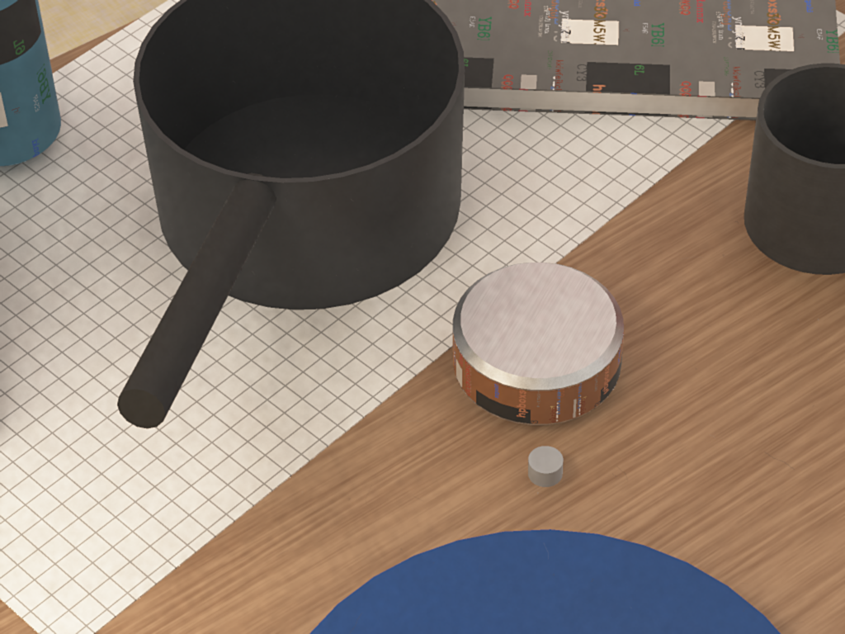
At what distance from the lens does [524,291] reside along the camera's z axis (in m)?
1.088

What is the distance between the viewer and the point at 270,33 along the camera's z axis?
1.200 metres

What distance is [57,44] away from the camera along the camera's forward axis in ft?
8.652

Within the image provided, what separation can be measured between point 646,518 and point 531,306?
0.122 m

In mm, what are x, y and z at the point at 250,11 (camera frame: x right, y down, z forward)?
(-94, -166, 1184)

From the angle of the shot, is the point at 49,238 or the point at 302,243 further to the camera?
the point at 49,238

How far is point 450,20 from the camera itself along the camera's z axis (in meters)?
1.256

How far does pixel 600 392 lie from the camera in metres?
1.070

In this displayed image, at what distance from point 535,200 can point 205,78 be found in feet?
0.635

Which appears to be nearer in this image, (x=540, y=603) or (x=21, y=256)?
(x=540, y=603)

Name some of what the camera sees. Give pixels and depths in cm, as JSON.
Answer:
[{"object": "pot", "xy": [293, 124], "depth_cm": 121.9}, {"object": "can", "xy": [537, 343], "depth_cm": 106.5}]

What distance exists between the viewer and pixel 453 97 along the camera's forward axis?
43.16 inches

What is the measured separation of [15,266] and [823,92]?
0.438m

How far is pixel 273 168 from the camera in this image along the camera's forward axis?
1.195 m

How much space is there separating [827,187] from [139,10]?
67.14 inches

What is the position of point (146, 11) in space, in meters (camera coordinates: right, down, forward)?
(-0.340, -0.376, 2.676)

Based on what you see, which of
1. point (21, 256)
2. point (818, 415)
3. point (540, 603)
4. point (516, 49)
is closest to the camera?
point (540, 603)

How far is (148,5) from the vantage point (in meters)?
2.684
